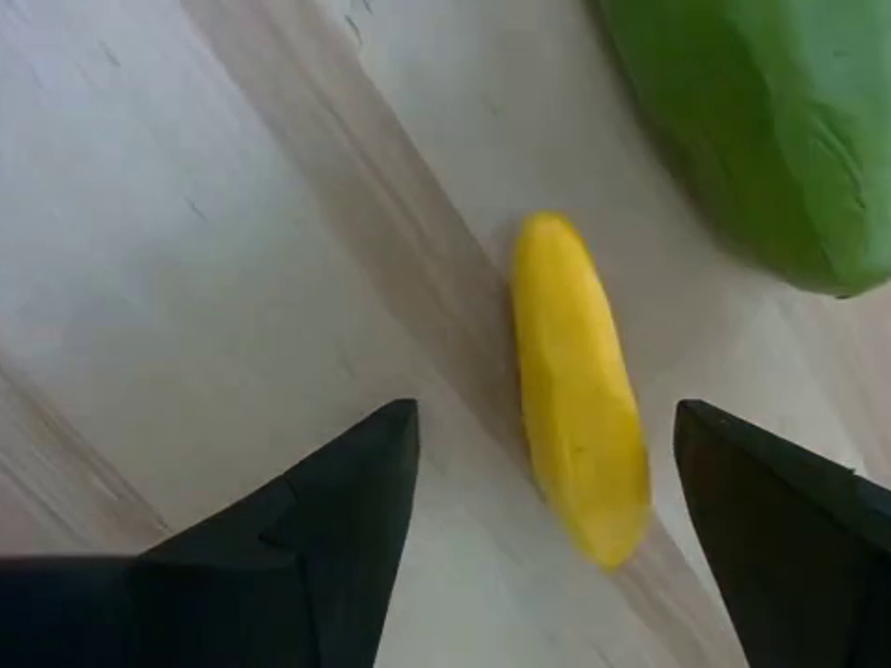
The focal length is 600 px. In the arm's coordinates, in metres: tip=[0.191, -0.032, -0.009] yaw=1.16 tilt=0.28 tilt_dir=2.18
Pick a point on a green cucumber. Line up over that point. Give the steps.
Green cucumber: pixel (776, 128)
Going straight down, the gripper lands at: (560, 431)
Offset right in the image ≈ 0.025 m
Offset up in the image ≈ 0.050 m
Image right, in the arm's axes = (cos(yaw), sin(yaw)) = (cos(1.16), sin(1.16)) = (0.399, 0.917)
Image up, in the arm's axes = (-sin(yaw), cos(yaw)) = (-0.917, 0.399)
Move = offset right × image right + offset up × image up = 0.025 × (0.399, 0.917) + 0.050 × (-0.917, 0.399) = (-0.036, 0.043) m
Goal = tip + move = (0.191, -0.032) + (-0.036, 0.043) = (0.155, 0.011) m
Distance to move = √((-0.036)² + 0.043²) = 0.056 m
Lined up before moving (within 0.02 m)? 0.056 ≥ 0.02, so no
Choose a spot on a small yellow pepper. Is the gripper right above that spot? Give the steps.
Small yellow pepper: pixel (576, 386)
Going straight down, the gripper lands at: (560, 431)
Offset right in the image ≈ 0.000 m
Offset up in the image ≈ 0.010 m
Image right, in the arm's axes = (cos(yaw), sin(yaw)) = (cos(1.16), sin(1.16)) = (0.399, 0.917)
Image up, in the arm's axes = (-sin(yaw), cos(yaw)) = (-0.917, 0.399)
Move = offset right × image right + offset up × image up = 0.000 × (0.399, 0.917) + 0.010 × (-0.917, 0.399) = (-0.009, 0.004) m
Goal = tip + move = (0.191, -0.032) + (-0.009, 0.004) = (0.182, -0.028) m
Distance to move = √((-0.009)² + 0.004²) = 0.010 m
Lined up (within 0.02 m)? 0.010 < 0.02, so yes
